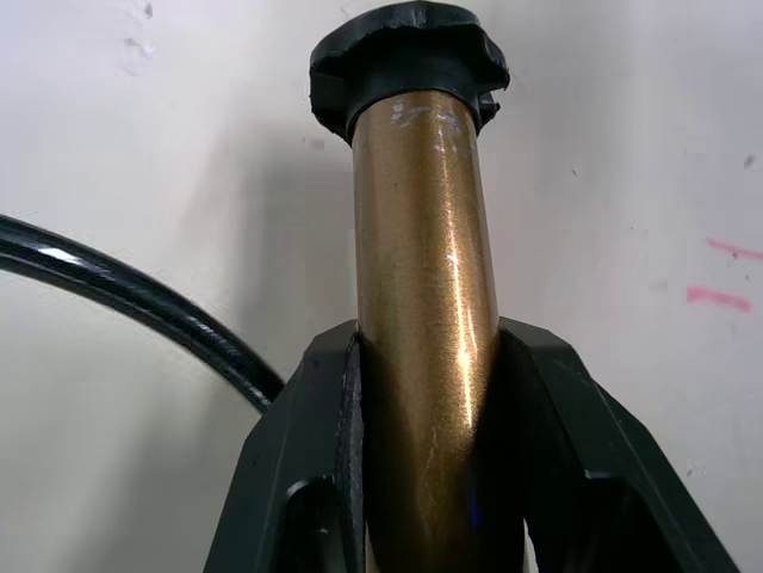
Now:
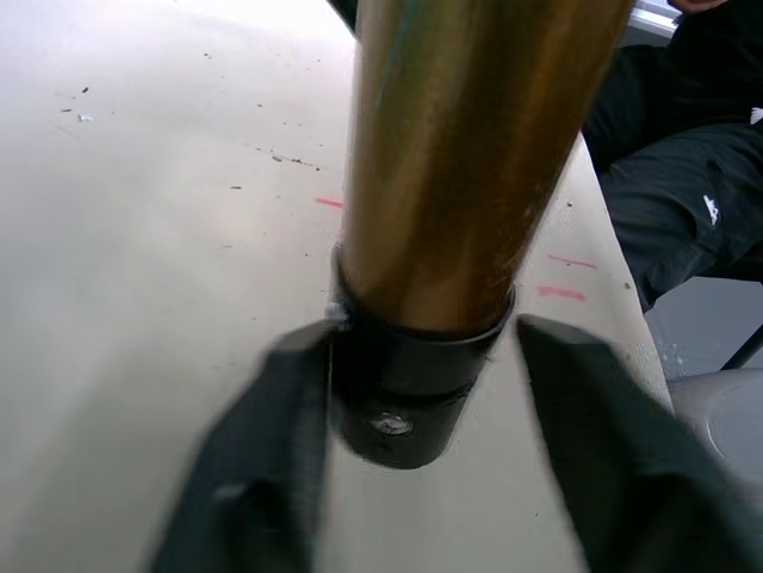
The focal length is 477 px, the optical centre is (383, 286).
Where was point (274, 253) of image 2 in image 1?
hidden
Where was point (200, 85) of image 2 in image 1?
[289, 43]
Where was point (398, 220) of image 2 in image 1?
moved
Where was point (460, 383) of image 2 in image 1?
on the gripper
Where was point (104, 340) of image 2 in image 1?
[190, 421]
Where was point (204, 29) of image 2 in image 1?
out of view
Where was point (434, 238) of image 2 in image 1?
moved
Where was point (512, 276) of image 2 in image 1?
on the gripper
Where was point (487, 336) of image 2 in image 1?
on the gripper
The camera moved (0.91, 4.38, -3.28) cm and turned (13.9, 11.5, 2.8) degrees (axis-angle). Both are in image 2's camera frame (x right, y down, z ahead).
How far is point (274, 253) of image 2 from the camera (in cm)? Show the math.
In image 1: hidden, so can't triangulate
Depth by eye ≈ 15.3 cm
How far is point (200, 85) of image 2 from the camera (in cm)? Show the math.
In image 1: (289, 43)
Lens distortion: small
Without the rotation = (289, 43) rotated by (-13.9, -11.5, -2.8) degrees = (188, 172)
Shift in y = 172 - 85 = 87 px
Pixels from centre = 172 - 286 = -114 px
Depth = (focal length × move down - pixels from centre × move ahead) / shift = (477 × 4.38 - (-114) × (-3.28)) / 87 = (2089.26 - 373.92) / 87 = 1715.34 / 87 = 19.7 cm
